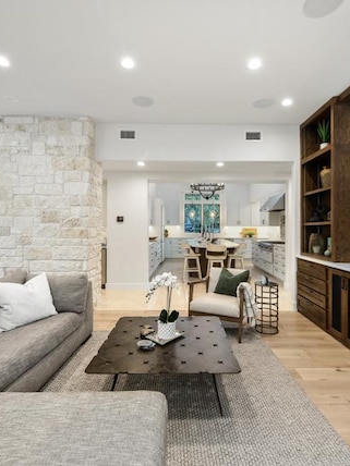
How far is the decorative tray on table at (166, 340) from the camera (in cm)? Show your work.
Opposite edges: (145, 337), (183, 337)
Actual span ≈ 31.0 cm
Span in pixels = 183 − 145 = 38 px
Focal length ≈ 280 px
Distance from the camera = focal length × actual span ÷ span in pixels = 280 × 31.0 ÷ 38 = 228.4 cm
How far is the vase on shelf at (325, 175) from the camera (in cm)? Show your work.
Opposite edges: (325, 166), (325, 188)
Actual span ≈ 28.9 cm
Span in pixels = 188 − 166 = 22 px
Distance from the camera = focal length × actual span ÷ span in pixels = 280 × 28.9 ÷ 22 = 367.8 cm
